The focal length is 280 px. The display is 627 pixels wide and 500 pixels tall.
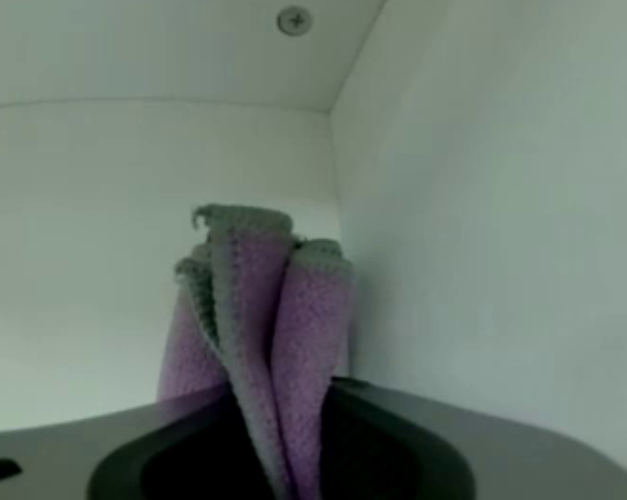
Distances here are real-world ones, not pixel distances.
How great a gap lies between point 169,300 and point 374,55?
0.448 ft

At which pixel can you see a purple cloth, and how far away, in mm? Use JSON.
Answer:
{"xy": [268, 330], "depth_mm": 94}

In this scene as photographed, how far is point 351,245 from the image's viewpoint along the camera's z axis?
131 mm

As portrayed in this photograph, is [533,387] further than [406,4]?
No

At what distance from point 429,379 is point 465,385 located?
0.013 meters

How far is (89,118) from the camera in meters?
0.115

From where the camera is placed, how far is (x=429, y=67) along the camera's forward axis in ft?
0.255

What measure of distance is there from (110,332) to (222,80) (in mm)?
135

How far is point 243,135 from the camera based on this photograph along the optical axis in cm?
13.9

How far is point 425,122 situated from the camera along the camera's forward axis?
0.083 meters

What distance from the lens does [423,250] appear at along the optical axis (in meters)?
0.086

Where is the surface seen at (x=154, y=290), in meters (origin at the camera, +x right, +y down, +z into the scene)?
(-0.068, 0.018, 0.112)

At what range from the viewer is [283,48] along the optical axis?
118mm

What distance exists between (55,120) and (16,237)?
0.067 meters

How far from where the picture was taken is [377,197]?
0.362ft

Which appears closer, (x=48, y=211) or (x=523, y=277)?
(x=523, y=277)

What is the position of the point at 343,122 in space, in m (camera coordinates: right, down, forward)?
(0.016, -0.065, 0.137)

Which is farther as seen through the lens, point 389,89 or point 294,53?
point 294,53
